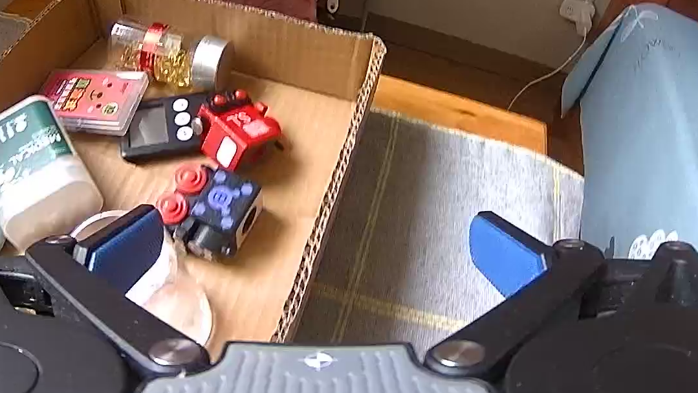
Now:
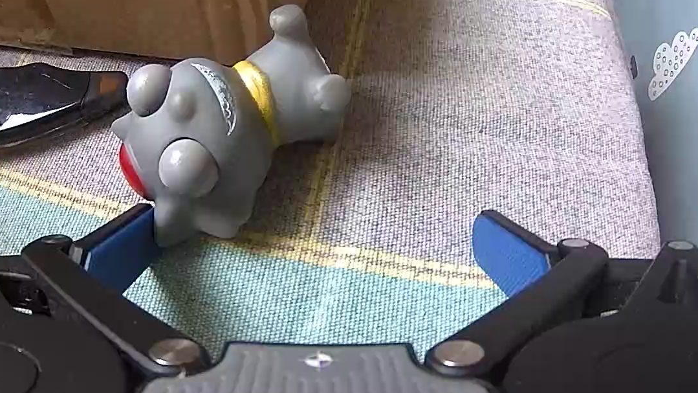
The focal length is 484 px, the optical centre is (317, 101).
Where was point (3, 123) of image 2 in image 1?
out of view
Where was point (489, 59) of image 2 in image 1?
out of view
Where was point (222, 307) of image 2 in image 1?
out of view
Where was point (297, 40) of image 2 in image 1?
out of view
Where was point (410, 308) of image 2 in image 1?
out of view
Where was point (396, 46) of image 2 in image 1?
out of view
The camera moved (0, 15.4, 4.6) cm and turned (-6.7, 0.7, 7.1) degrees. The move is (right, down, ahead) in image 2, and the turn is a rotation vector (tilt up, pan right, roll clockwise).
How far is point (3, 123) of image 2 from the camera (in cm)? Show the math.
Same point in image 1: out of view, so can't triangulate
Depth: about 15.8 cm
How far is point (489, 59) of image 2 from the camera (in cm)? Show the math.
Same point in image 1: out of view, so can't triangulate
Depth: about 20.0 cm
